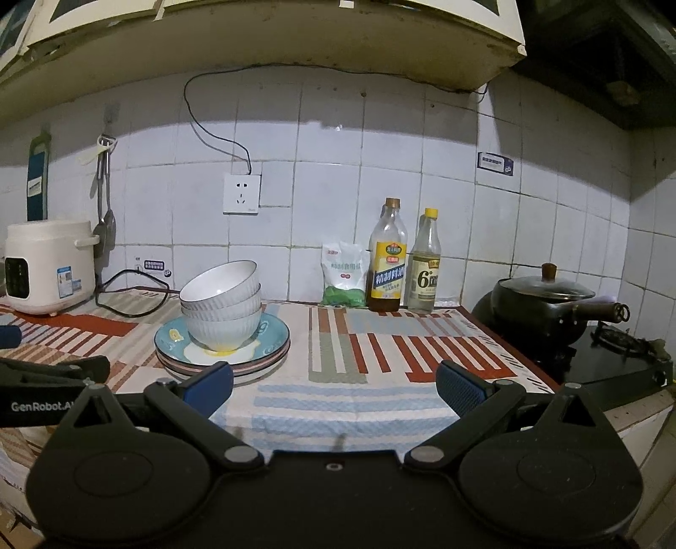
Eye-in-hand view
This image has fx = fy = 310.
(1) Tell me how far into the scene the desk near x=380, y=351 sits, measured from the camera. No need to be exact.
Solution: 0.52 meters.
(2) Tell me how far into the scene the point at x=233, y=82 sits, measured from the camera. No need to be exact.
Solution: 0.62 meters.
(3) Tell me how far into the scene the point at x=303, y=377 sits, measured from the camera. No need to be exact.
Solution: 0.42 meters.
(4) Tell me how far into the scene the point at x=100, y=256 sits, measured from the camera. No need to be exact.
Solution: 0.70 meters.
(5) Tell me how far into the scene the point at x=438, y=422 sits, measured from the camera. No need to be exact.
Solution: 0.35 meters.
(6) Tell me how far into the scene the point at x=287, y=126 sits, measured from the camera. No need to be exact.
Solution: 0.66 meters.
